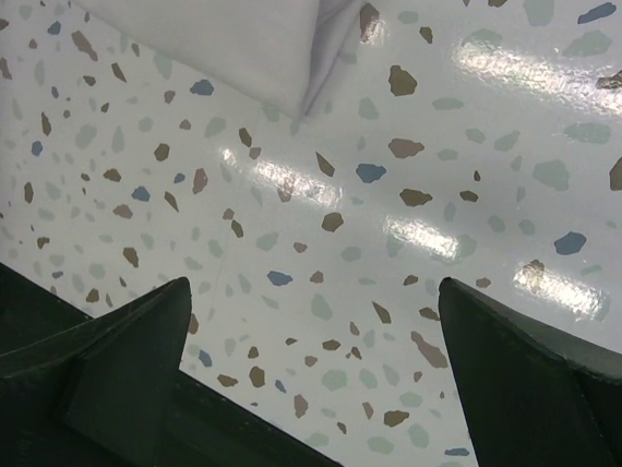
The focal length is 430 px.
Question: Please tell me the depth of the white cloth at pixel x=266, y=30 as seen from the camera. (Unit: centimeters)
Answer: 25 cm.

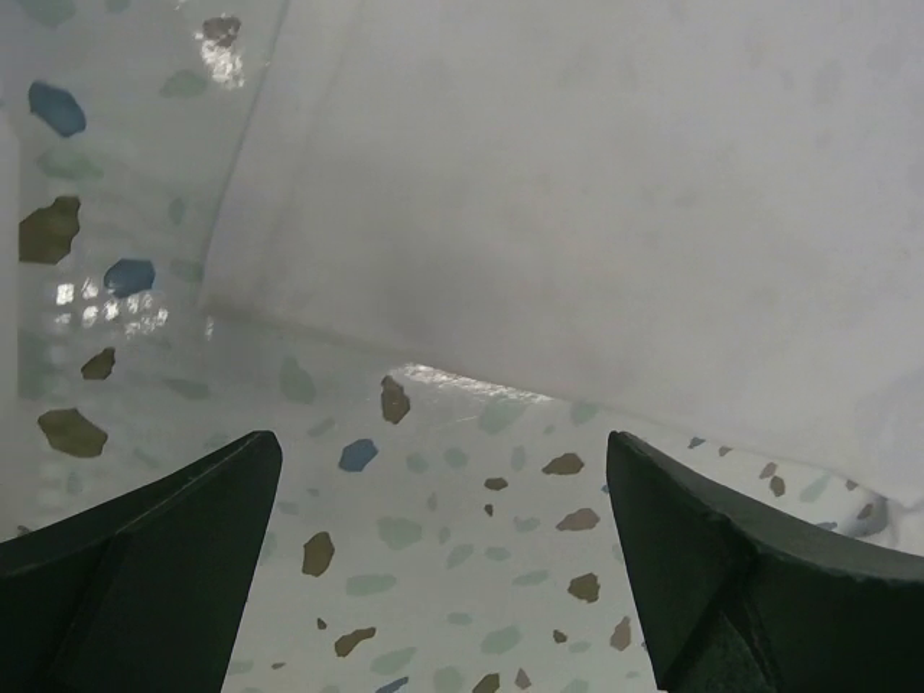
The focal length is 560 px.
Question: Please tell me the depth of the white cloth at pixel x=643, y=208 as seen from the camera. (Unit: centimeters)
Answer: 22 cm.

